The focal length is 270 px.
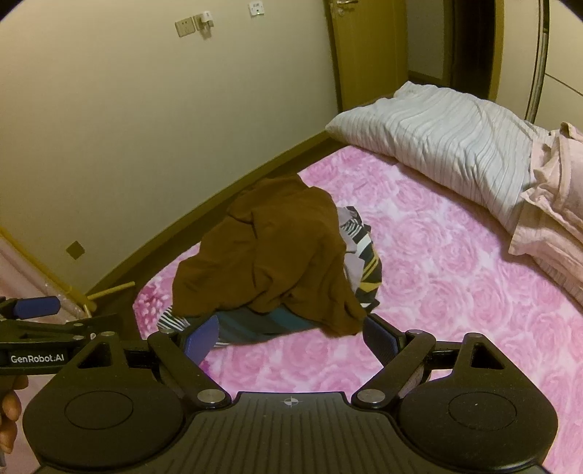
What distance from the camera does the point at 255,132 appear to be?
1.422 metres

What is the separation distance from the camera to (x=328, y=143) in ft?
5.684

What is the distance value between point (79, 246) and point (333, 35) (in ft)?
6.125

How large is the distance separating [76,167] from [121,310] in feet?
2.566

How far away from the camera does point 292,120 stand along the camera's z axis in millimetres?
1496

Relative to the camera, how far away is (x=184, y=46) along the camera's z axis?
2.928 feet

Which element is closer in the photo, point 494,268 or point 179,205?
point 494,268

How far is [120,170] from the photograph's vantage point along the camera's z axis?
42.70 inches

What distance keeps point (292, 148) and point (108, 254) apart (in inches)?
50.28

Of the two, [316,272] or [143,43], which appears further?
[143,43]

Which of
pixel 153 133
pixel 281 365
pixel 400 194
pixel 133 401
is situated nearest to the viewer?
pixel 133 401

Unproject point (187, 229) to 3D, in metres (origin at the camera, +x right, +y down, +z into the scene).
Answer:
(-0.607, -0.150, 1.544)

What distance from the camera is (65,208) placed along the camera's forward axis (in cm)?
96.2

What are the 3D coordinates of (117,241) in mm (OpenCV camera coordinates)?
(-934, -67, 1274)

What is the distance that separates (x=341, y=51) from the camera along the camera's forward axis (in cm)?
128.5

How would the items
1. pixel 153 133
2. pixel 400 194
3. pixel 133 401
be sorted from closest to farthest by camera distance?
pixel 133 401
pixel 400 194
pixel 153 133

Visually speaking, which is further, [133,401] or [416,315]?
[416,315]

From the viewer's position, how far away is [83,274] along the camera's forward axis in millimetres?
1204

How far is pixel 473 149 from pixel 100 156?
4.619ft

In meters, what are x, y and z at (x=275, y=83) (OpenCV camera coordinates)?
(-0.073, -0.930, 1.273)

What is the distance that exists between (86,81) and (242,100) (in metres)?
0.802

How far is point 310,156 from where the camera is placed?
1.701 m

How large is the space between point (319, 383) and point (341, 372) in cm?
4.1
